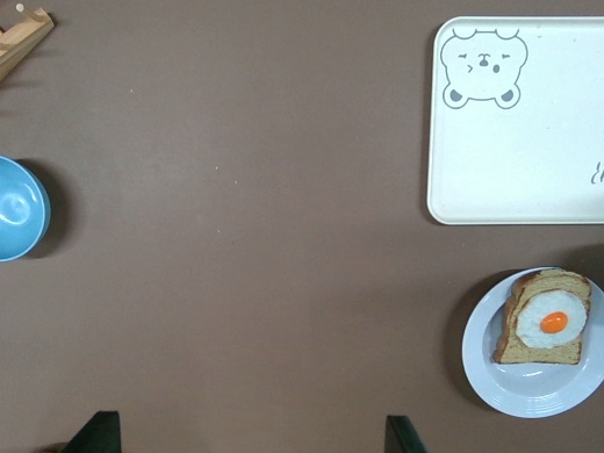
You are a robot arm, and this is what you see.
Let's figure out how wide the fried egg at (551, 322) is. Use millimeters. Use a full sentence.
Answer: The fried egg at (551, 322) has a width of 93 millimeters.
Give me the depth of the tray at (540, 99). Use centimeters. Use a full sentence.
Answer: The tray at (540, 99) lies at roughly 60.1 centimeters from the camera.
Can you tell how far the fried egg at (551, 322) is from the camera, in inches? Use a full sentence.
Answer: The fried egg at (551, 322) sits 23.7 inches from the camera.
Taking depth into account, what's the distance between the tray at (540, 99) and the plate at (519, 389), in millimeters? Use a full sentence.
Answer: Between the tray at (540, 99) and the plate at (519, 389), the distance is 406 millimeters.
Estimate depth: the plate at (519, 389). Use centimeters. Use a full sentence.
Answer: The camera sees the plate at (519, 389) at a depth of 64.8 centimeters.
